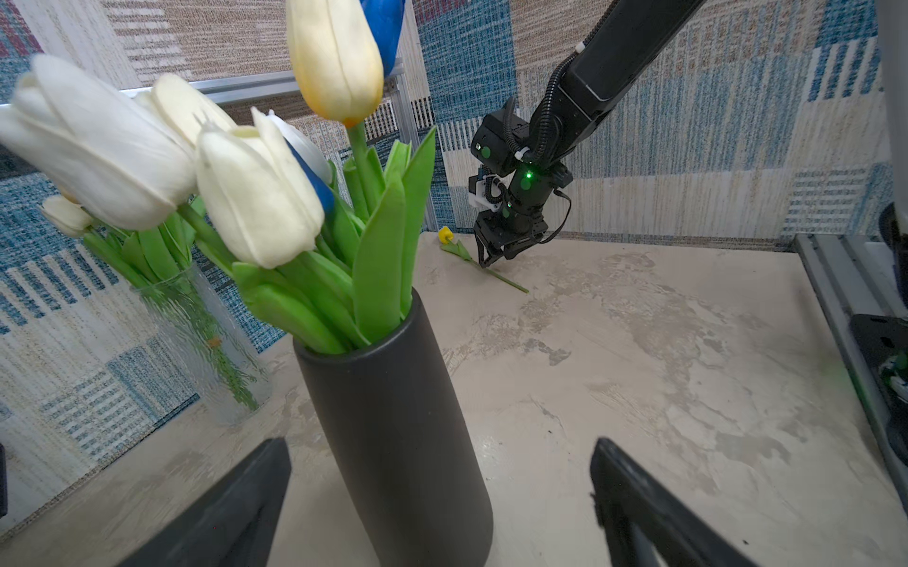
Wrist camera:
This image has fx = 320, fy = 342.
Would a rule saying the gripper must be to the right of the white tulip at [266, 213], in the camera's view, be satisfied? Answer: Yes
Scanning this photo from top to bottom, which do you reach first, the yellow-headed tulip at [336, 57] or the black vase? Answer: The yellow-headed tulip
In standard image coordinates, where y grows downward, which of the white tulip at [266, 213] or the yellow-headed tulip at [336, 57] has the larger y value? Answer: The white tulip
